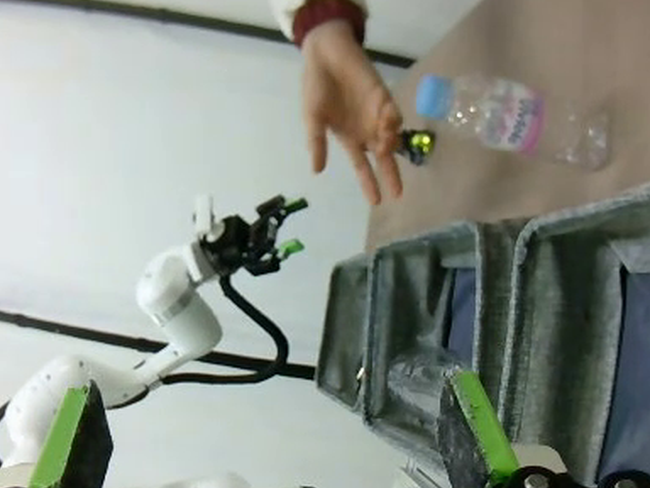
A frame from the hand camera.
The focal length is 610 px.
Input: I'm checking: the point at (197, 124) further than 10 feet from the camera? Answer in JSON.
Output: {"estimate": false}
Input: Find the distance between the point at (99, 285) and the point at (383, 263). Use feet. Answer in JSON.
Output: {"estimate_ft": 3.2}
Input: Estimate the distance between the camera and the point at (181, 22). Use feet. Answer in JSON.
Output: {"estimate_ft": 5.3}
Input: How far does the point at (550, 24) sit from the point at (197, 124)? Use feet. Answer in JSON.
Output: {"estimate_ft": 3.8}
